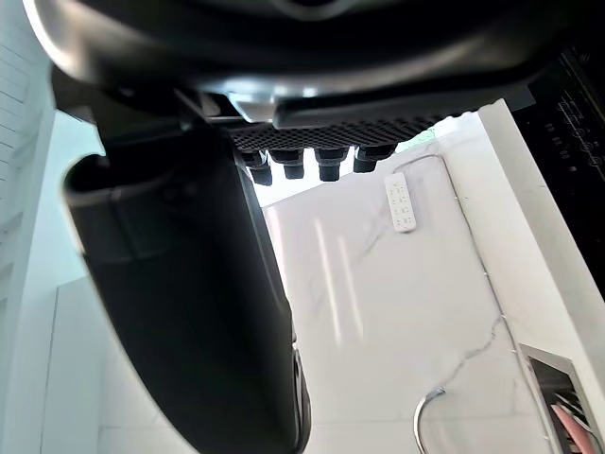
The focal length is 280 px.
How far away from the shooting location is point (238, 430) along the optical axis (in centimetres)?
7.3

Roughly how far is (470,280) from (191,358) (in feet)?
3.189

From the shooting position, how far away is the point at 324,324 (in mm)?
1039

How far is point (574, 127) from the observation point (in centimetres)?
43.1

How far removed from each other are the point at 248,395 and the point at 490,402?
0.966 m

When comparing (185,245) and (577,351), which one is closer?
(185,245)

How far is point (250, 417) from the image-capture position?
7.2 centimetres

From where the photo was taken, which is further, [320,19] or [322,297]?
[322,297]

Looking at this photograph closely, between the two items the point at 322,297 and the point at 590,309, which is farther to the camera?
the point at 322,297

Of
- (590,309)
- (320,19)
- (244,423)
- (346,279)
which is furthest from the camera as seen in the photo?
(346,279)

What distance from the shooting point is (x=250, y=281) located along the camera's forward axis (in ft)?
0.212

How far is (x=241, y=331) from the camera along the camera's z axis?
6.3 cm

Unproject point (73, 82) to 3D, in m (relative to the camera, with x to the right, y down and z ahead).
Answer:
(-0.042, -0.026, 0.050)

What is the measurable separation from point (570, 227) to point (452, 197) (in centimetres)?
60.3

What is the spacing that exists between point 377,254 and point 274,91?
1.009 meters

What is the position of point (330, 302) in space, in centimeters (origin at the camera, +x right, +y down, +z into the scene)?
(7.5, 26.3, 105.3)

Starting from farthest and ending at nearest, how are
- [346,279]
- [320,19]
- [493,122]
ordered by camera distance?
[346,279], [493,122], [320,19]

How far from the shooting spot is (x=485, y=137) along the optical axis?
46.6 centimetres

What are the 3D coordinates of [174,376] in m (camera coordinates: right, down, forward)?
(-0.029, 0.031, 0.061)

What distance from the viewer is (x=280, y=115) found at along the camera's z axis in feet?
0.206

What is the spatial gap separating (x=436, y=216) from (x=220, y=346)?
3.350 feet

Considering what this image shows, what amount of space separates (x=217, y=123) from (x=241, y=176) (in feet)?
0.052

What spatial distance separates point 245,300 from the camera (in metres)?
0.063
